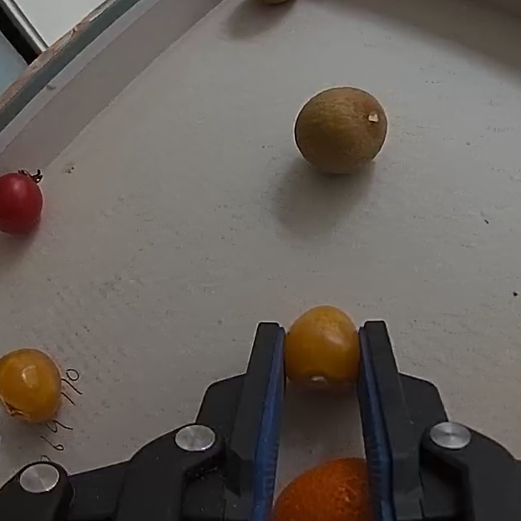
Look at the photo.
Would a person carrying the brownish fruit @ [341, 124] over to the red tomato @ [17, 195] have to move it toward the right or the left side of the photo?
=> left
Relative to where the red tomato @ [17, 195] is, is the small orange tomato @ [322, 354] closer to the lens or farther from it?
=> closer
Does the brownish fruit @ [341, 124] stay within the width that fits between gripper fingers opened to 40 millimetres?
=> yes
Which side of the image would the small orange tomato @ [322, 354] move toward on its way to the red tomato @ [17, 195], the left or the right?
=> left
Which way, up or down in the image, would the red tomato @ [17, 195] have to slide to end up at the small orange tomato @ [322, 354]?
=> down
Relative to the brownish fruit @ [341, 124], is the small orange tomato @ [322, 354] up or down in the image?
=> down
